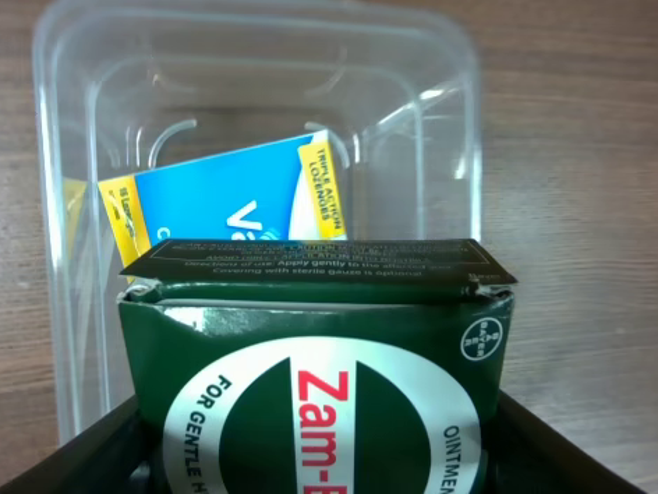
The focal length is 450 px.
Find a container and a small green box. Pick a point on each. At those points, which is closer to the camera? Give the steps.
Container: pixel (183, 76), depth ≈ 22.2 cm
Small green box: pixel (317, 348), depth ≈ 7.0 cm
Comparison: 7.0 < 22.2
Closer to the camera: small green box
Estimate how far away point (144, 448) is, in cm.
7.9
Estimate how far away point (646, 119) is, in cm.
28.4
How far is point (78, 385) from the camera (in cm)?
22.1
